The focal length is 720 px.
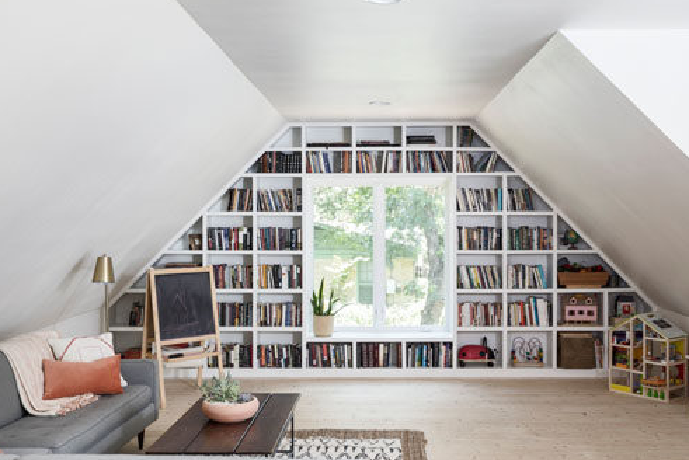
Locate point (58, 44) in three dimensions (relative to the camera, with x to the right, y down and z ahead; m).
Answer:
(-1.04, -0.67, 2.74)

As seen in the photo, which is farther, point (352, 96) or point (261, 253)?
point (261, 253)

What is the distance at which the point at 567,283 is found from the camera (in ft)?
21.9

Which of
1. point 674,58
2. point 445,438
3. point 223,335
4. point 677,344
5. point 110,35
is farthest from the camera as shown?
point 223,335

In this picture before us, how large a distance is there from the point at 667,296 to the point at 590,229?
2.89ft

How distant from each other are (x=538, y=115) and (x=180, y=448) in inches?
123

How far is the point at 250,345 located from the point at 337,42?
373 centimetres

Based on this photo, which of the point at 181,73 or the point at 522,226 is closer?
the point at 181,73

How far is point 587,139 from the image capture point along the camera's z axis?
14.5 feet

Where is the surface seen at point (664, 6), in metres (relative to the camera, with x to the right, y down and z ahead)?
(1.40, -0.98, 3.17)

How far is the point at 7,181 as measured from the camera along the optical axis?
3284 millimetres

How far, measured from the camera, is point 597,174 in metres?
4.81

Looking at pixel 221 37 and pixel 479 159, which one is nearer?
pixel 221 37

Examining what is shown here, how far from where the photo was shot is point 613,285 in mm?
6770

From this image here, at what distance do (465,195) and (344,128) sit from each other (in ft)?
4.40

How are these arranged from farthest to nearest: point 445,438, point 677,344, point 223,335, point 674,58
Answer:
point 223,335
point 677,344
point 445,438
point 674,58

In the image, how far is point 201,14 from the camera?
11.3 feet

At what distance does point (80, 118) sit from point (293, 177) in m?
3.80

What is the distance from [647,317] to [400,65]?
3245 mm

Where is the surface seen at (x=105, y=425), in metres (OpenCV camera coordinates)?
(-1.30, 1.07, 3.95)

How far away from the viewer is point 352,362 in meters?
6.74

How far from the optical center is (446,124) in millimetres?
6796

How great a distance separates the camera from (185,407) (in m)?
5.72
